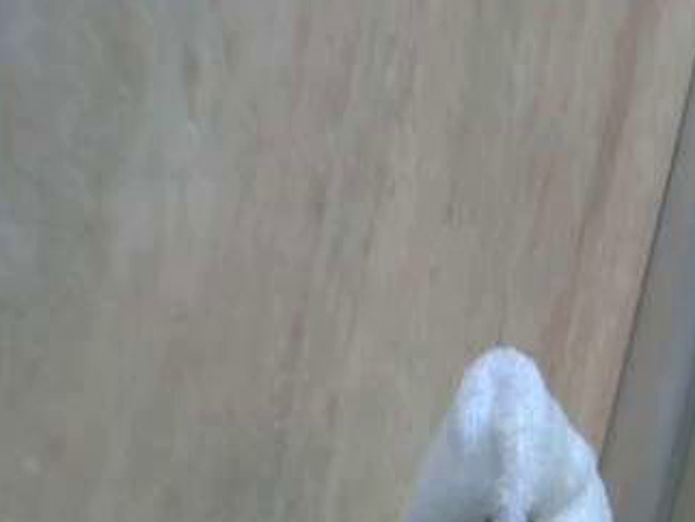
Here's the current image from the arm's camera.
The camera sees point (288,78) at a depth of 189 mm.
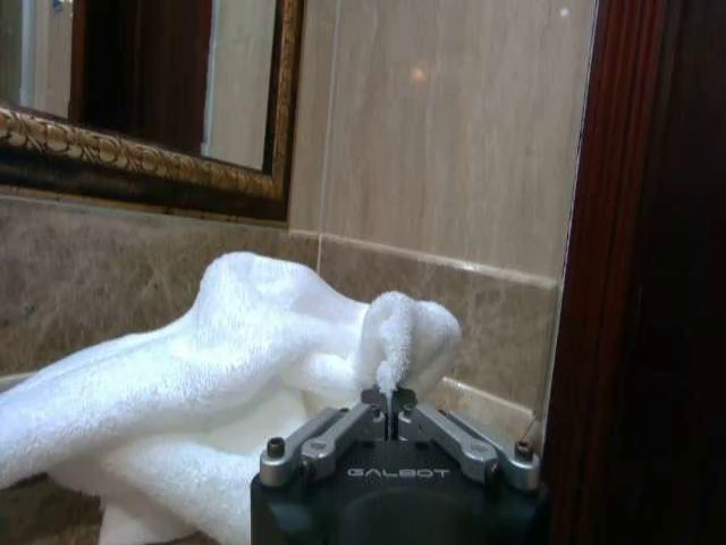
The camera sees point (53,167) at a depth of 302 mm.
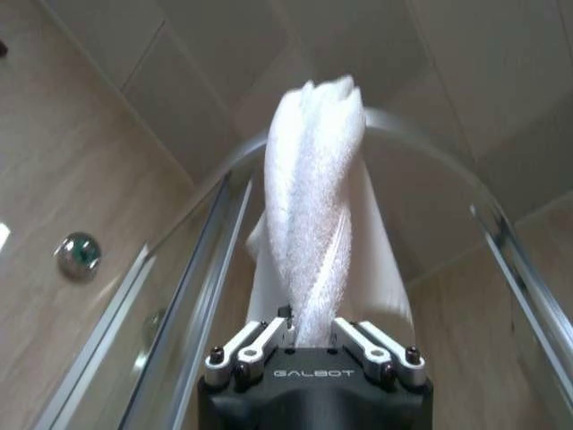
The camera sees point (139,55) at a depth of 936 mm.
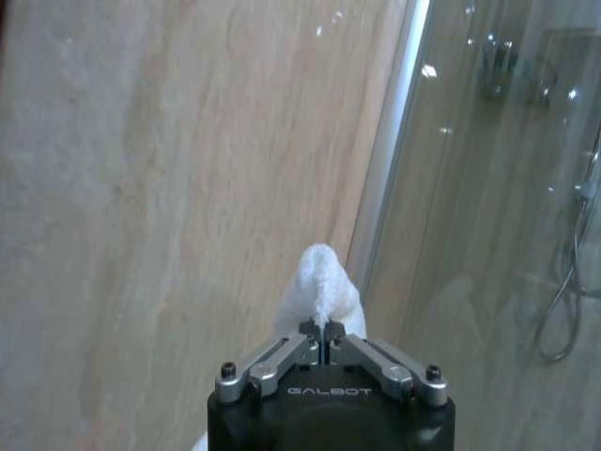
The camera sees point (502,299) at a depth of 449 mm.
